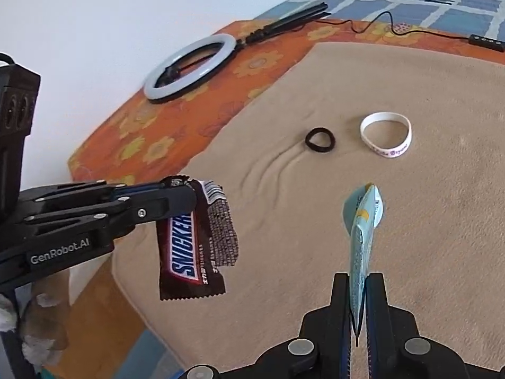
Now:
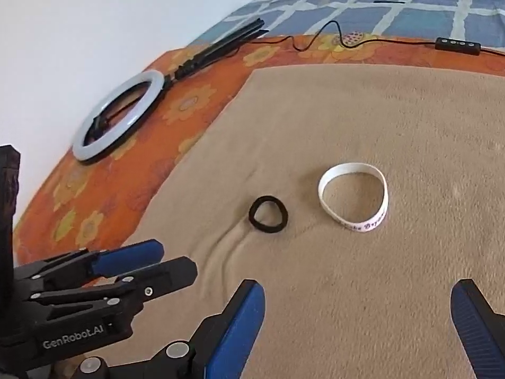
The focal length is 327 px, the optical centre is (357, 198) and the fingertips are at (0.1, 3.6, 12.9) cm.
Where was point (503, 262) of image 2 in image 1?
[489, 190]
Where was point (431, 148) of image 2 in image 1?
[449, 110]
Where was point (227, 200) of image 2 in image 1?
[288, 130]
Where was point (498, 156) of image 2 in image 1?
[500, 122]
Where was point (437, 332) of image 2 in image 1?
[432, 228]
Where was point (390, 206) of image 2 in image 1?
[412, 144]
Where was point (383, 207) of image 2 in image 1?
[406, 143]
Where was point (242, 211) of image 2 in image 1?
[300, 137]
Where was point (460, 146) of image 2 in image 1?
[472, 112]
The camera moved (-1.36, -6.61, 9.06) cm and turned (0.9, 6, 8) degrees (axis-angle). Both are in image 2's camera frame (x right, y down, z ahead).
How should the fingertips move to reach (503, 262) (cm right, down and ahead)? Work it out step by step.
Same point in image 1: (489, 190)
Lens distortion: too large to triangulate
Depth: about 22.3 cm
Right of the camera: about 10.9 cm
Down from the camera: about 4.8 cm
Offset = (right, down, depth) - fingertips = (10.9, 4.8, 22.3) - (0.1, 3.6, 12.9) = (10.8, 1.2, 9.4) cm
Is that point where the fingertips would close? no
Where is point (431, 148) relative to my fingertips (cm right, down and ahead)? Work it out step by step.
Same point in image 1: (449, 110)
Lens distortion: too large to triangulate
Depth: about 30.3 cm
Right of the camera: about 7.0 cm
Down from the camera: about -4.8 cm
Offset = (right, down, depth) - fingertips = (7.0, -4.8, 30.3) - (0.1, 3.6, 12.9) = (6.9, -8.4, 17.4) cm
Is that point where the fingertips would close? no
